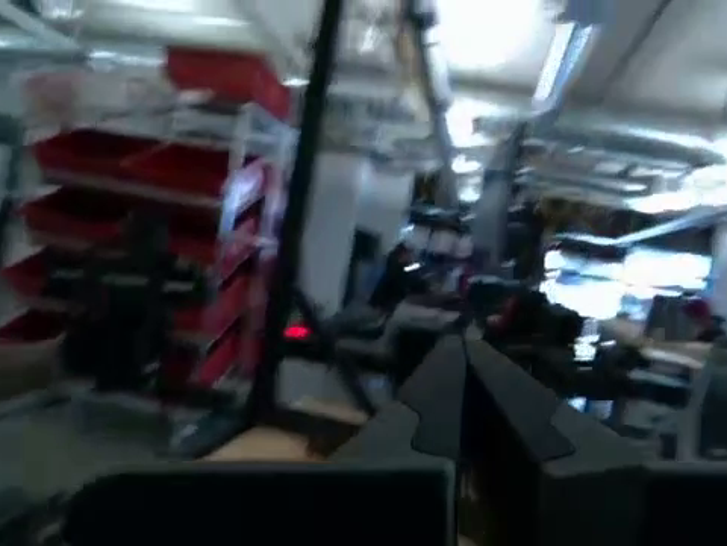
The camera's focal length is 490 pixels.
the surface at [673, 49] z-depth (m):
2.934
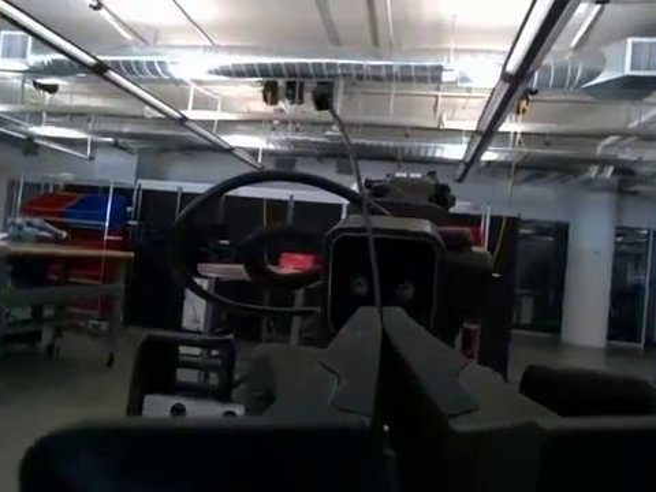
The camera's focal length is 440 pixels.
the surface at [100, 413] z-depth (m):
2.655
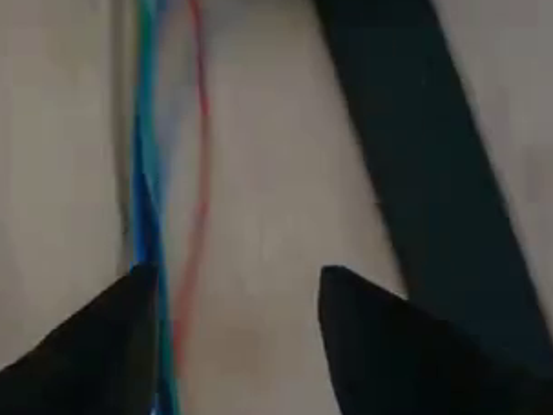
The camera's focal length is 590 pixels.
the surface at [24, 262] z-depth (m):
0.217
